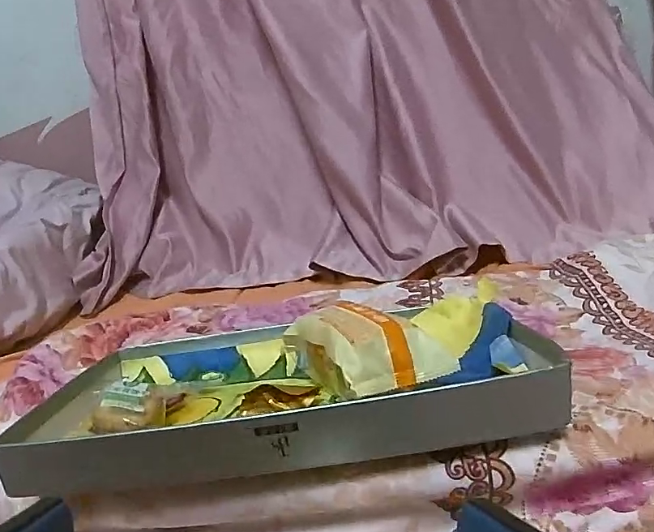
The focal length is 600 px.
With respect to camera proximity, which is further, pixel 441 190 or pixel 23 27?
pixel 23 27

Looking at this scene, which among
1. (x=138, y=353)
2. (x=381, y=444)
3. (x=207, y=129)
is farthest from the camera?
(x=207, y=129)

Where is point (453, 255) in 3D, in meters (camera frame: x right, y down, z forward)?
(0.187, -0.019, 0.879)

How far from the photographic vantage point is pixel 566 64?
3.324ft

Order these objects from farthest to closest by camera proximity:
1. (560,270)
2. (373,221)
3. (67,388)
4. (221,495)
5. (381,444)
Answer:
(373,221) → (560,270) → (67,388) → (221,495) → (381,444)

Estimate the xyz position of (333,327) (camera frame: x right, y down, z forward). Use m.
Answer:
(0.005, 0.043, 0.421)

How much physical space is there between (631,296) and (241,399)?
39.2cm

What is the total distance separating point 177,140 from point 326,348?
81.3cm

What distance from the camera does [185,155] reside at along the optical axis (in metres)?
1.110

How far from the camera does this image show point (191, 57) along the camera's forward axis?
43.23 inches

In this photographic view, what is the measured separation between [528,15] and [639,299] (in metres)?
0.692

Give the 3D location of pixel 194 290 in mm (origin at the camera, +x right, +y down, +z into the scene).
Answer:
(-232, 41, 1034)

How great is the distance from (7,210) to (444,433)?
1196mm

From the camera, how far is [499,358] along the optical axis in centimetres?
42.1

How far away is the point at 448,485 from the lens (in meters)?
0.323

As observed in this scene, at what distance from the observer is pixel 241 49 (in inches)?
43.21

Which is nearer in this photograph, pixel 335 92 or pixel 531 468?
pixel 531 468

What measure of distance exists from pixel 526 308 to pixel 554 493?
10.95 inches

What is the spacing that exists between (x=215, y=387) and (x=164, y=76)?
79.8 cm

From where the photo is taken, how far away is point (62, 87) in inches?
55.33

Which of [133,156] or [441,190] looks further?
[133,156]

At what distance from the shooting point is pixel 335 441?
311 millimetres

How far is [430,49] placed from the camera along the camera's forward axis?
1019 mm
